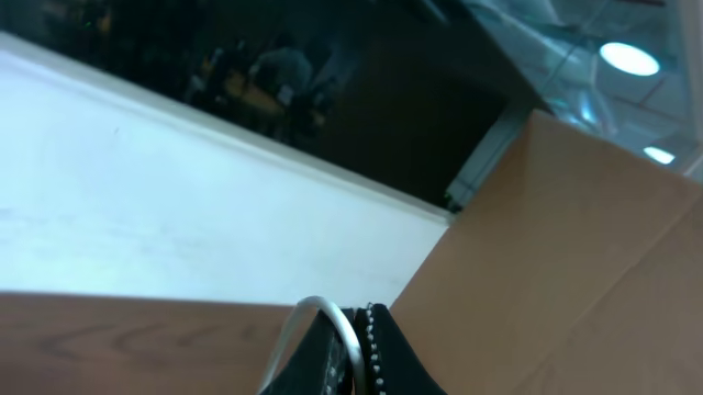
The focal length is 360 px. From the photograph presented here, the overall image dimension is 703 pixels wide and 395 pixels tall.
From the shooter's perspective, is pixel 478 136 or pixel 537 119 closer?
pixel 537 119

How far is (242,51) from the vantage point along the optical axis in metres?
0.643

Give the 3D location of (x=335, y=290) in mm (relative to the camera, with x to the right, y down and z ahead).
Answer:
(-51, 253, 981)

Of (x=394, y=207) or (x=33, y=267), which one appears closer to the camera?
(x=33, y=267)

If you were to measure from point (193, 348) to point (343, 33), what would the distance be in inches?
26.63

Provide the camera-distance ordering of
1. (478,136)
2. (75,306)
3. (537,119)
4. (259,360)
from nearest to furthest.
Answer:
(75,306) → (259,360) → (537,119) → (478,136)

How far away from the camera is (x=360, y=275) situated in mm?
1007

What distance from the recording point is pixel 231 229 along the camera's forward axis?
2.302 ft

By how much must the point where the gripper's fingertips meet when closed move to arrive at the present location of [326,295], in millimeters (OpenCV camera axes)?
(-73, 233, 878)

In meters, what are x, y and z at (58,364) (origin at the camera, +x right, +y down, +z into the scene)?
(-0.425, 0.240, 0.508)

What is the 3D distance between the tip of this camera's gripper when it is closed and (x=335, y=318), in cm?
1.5

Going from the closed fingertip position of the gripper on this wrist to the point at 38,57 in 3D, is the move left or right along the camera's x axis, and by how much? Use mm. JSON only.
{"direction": "left", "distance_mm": 398}

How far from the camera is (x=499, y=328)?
0.925 metres

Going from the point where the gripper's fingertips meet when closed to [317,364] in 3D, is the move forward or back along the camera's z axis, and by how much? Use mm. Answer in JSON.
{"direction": "back", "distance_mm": 32}

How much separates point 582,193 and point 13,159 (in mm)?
1070

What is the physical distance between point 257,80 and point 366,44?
0.249m

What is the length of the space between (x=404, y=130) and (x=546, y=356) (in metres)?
0.647

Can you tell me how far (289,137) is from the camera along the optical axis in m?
0.774

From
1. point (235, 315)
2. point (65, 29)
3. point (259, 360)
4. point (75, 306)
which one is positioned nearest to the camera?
point (65, 29)

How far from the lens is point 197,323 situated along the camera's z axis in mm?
707

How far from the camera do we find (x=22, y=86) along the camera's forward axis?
0.438 meters

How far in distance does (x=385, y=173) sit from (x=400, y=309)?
469 mm

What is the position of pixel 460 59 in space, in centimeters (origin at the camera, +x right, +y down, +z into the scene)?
(27.5, -35.7, 91.6)

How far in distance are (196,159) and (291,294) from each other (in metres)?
0.446

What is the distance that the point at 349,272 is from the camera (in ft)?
3.184

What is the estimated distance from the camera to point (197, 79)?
0.623 m
